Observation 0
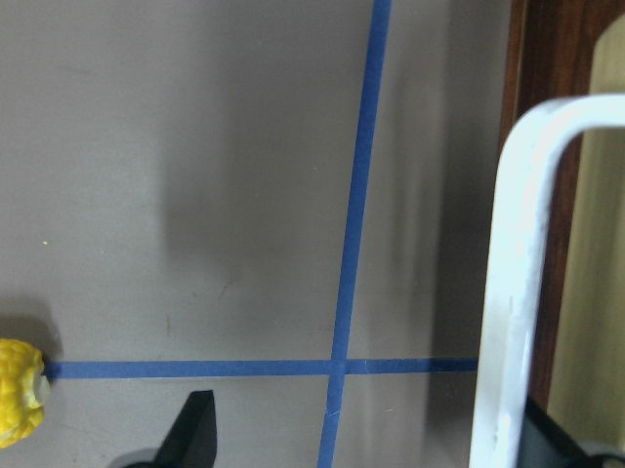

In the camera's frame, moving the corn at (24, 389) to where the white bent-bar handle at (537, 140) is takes 0.202 metres to the right, 0.100 metres up and 0.063 metres back.
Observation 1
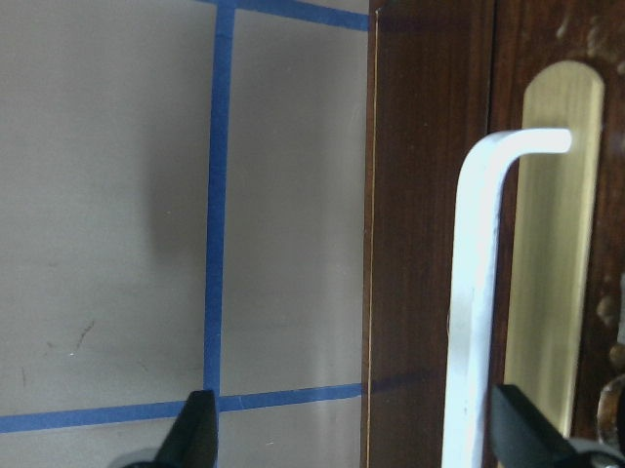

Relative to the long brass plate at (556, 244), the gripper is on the left.
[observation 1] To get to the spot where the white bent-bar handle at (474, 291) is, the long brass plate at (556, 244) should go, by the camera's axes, 0.028 metres to the left, 0.015 metres down and 0.004 metres back.
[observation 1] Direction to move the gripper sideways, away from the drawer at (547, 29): left.
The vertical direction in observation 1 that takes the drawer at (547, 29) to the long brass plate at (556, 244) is down.
